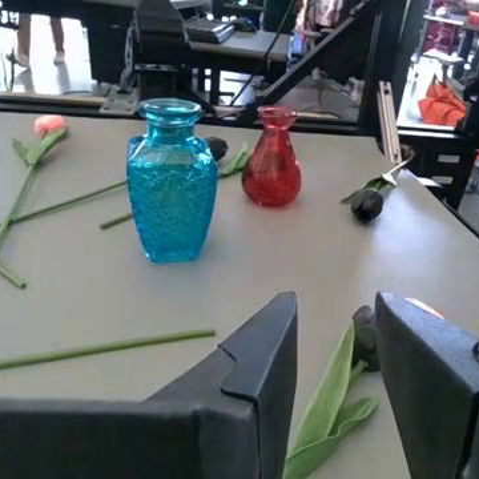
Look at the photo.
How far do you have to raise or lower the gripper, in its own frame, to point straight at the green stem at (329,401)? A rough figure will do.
0.11 metres down
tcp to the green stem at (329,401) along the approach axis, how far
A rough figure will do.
around 0.10 metres
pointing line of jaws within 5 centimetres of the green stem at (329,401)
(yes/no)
no
